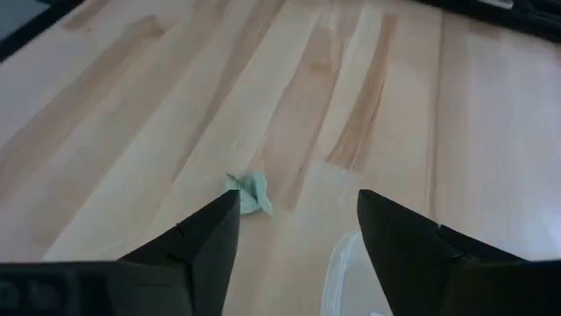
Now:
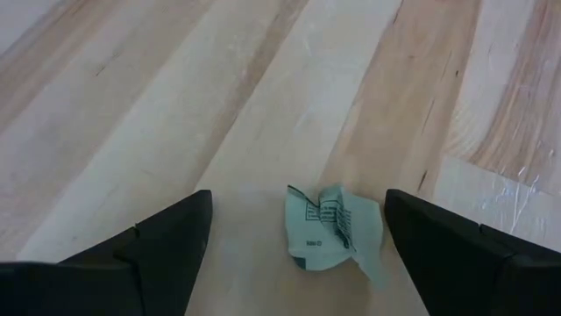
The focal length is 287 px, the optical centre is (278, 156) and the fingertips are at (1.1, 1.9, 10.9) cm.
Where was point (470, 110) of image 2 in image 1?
[328, 134]
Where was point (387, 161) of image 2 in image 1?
[281, 162]
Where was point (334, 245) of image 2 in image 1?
[250, 201]
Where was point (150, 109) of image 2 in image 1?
[146, 139]
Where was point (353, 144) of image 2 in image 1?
[264, 154]
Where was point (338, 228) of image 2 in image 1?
[253, 193]
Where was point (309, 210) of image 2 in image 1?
[238, 185]
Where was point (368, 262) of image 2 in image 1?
[269, 210]
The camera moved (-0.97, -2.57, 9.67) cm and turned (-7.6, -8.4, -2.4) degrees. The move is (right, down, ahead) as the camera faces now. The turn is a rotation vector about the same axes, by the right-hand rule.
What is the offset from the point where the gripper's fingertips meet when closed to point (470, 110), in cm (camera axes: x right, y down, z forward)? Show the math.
Match in image 1: (328, 134)
Lens distortion: small
With the camera's turn undone = (328, 134) rotated by (7.6, 8.4, 2.4) degrees = (376, 97)
Disparity in x = 376 - 470 = -94 px
Pixels from centre = 376 - 278 = 98 px
Depth = (focal length × move right - pixels from centre × move ahead) / disparity = (287 × (-0.97) - 98 × 9.67) / (-94) = (-278.39 - 947.66) / (-94) = -1226.05 / (-94) = 13.0 cm
Right of the camera ≈ 8.8 cm
Down from the camera ≈ -2.2 cm
From the fingertips = (right, down, depth) - fingertips = (8.8, -2.2, 13.0) - (1.1, 1.9, 10.9) = (7.7, -4.1, 2.1) cm
Would the fingertips close on that exact spot? no
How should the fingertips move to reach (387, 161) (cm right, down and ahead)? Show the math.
Match in image 1: (281, 162)
Lens distortion: small
With the camera's turn undone = (281, 162) rotated by (7.6, 8.4, 2.4) degrees = (324, 125)
Disparity in x = 324 - 387 = -63 px
Pixels from centre = 324 - 278 = 46 px
Depth = (focal length × move right - pixels from centre × move ahead) / disparity = (287 × (-0.97) - 46 × 9.67) / (-63) = (-278.39 - 444.82) / (-63) = -723.21 / (-63) = 11.5 cm
Right of the camera = (x - centre x) × depth / focal length = (387 - 278) × 11.5 / 287 = 4.4 cm
Down from the camera = (y - centre y) × depth / focal length = (161 - 156) × 11.5 / 287 = 0.2 cm
From the fingertips = (right, down, depth) - fingertips = (4.4, 0.2, 11.5) - (1.1, 1.9, 10.9) = (3.3, -1.7, 0.6) cm
Would the fingertips close on that exact spot? maybe
